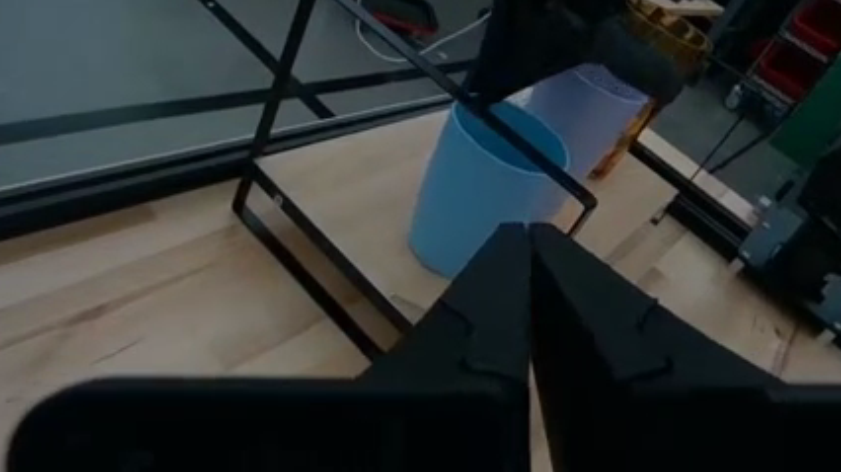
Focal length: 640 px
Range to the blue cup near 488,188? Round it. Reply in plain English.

Depth: 0.36 meters.

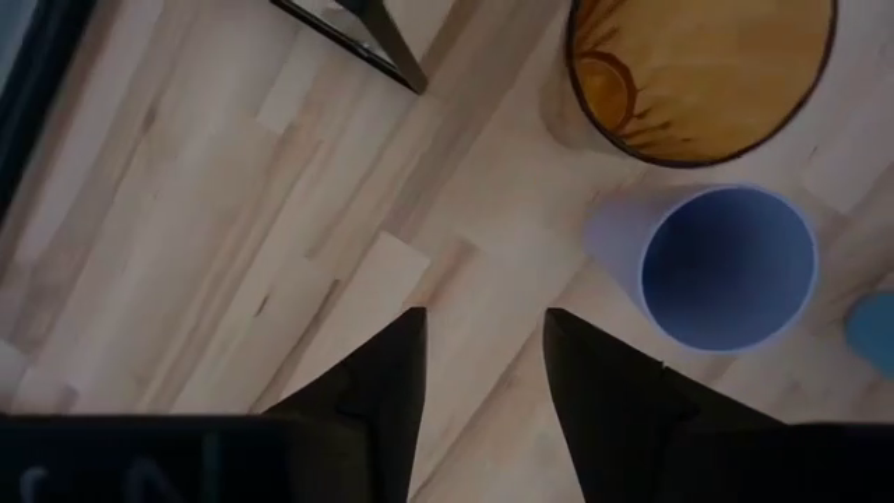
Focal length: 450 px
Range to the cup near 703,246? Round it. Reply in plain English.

Depth: 0.28 meters.

